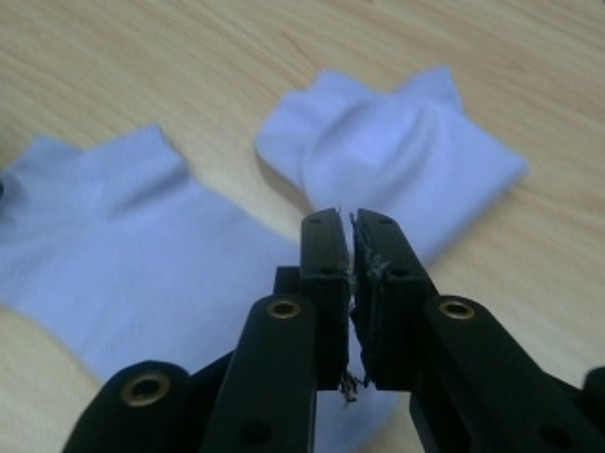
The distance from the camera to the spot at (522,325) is 16.0 cm.
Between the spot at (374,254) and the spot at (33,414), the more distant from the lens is the spot at (33,414).
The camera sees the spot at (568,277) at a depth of 17.0 cm.
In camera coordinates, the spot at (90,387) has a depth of 14.3 cm.
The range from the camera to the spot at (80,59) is 21.8 cm.
